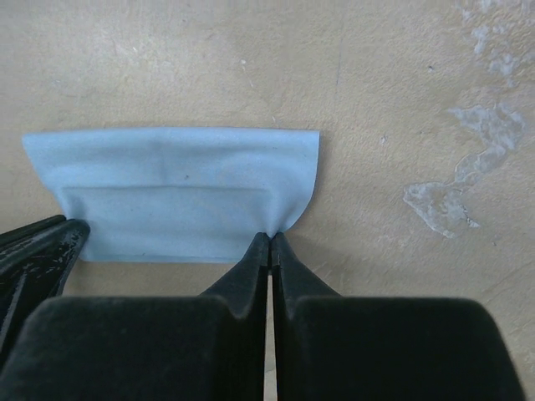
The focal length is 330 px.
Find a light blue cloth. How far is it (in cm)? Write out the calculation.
Location: (162, 194)
Opposite edges: (54, 195), (311, 195)
Apparent span = 311 - 54 = 257 px
Actual span ~ 12.7 cm
Depth = focal length * actual span / apparent span = 330 * 12.7 / 257 = 16.3 cm
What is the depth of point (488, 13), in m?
0.120
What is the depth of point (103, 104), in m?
0.147
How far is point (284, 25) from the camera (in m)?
0.129
